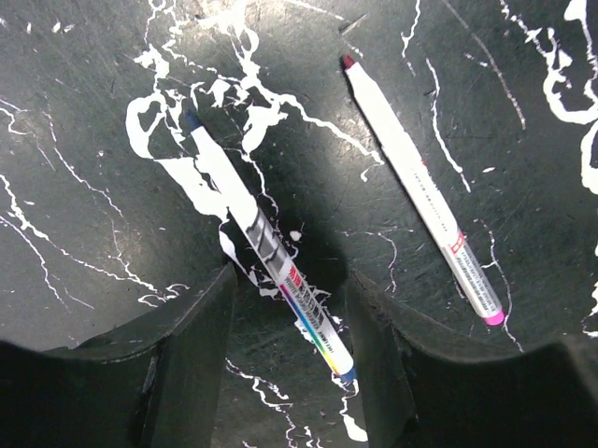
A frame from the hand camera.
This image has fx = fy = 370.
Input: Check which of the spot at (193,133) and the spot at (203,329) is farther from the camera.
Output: The spot at (193,133).
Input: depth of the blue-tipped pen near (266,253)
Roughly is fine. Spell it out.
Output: One hundred forty-five millimetres.
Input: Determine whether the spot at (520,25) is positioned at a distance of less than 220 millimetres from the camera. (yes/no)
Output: Yes.
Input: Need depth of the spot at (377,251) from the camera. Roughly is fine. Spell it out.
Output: One hundred fifty-two millimetres.
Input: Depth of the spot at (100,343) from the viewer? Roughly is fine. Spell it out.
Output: Seventy-two millimetres.
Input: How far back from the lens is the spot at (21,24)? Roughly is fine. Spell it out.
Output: One hundred eight millimetres.
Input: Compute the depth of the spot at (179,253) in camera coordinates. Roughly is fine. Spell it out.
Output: One hundred forty-four millimetres.
